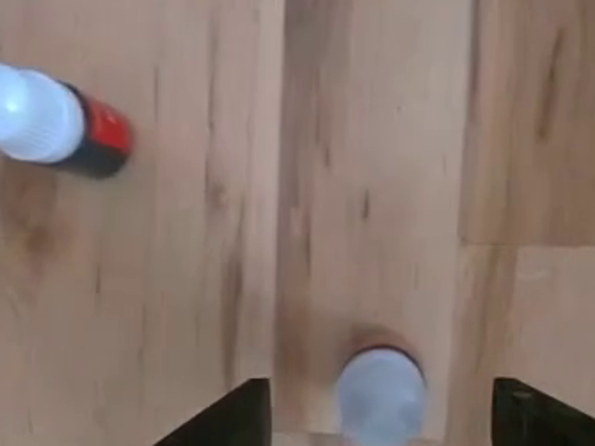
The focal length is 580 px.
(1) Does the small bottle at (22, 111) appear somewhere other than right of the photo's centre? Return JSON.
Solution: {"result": "yes"}
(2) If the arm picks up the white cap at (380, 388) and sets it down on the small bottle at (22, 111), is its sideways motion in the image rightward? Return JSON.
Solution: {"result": "no"}
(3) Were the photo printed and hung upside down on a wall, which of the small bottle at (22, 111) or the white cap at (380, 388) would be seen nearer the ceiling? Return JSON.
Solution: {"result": "the white cap"}
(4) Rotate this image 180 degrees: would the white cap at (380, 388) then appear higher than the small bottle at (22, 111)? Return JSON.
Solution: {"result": "yes"}
